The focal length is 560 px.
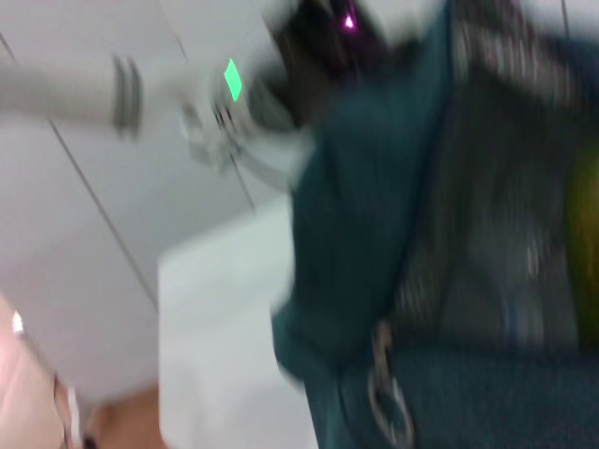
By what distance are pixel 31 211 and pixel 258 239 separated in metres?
1.038

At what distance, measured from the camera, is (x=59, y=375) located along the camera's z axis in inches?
69.97

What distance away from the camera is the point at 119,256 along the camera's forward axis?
1668mm

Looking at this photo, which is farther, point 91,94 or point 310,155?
point 91,94

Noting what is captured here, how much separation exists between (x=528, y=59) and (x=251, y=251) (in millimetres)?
561

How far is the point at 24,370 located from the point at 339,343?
2276 millimetres

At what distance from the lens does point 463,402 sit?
223 mm

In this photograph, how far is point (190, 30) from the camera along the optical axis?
1.474m

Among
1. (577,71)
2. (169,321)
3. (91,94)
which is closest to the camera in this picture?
(577,71)

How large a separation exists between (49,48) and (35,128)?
20.6cm

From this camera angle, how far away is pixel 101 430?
5.844 feet

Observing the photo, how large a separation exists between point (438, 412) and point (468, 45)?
14.5 cm

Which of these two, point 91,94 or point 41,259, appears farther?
point 41,259

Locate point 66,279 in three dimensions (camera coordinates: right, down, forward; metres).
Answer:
(-0.696, 0.153, 1.663)

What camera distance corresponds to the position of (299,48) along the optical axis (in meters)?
0.320

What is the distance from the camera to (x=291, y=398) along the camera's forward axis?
484mm

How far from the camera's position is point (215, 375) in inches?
21.45

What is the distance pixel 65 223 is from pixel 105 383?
565 mm

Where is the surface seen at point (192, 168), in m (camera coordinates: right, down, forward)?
(-0.323, -0.165, 1.610)

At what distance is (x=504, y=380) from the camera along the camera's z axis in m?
0.218

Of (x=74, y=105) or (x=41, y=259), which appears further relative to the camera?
(x=41, y=259)

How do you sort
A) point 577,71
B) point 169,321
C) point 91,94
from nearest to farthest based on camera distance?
point 577,71, point 91,94, point 169,321

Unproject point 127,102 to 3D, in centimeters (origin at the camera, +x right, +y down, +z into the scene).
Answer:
(-14.1, -9.9, 45.2)
